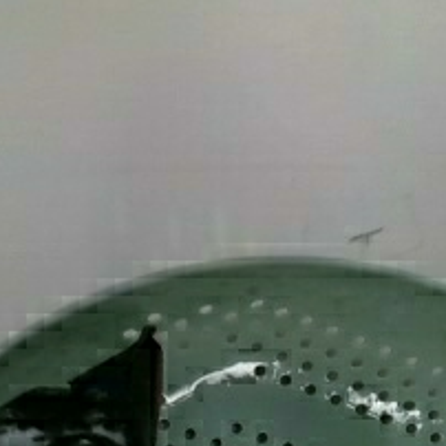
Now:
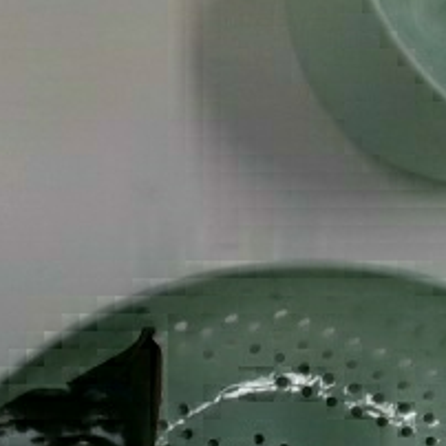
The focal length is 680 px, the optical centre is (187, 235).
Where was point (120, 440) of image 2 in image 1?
on the gripper
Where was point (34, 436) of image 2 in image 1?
on the gripper
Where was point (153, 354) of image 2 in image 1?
on the gripper
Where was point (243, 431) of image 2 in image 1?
out of view
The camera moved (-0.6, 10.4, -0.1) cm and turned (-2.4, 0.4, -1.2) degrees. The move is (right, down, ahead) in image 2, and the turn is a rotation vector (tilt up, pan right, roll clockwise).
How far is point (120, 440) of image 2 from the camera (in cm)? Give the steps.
Same point in image 1: it moves with the camera, so can't triangulate
Depth ≈ 10.8 cm
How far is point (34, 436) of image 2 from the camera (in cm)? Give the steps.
Same point in image 1: it moves with the camera, so can't triangulate
Depth ≈ 10.9 cm
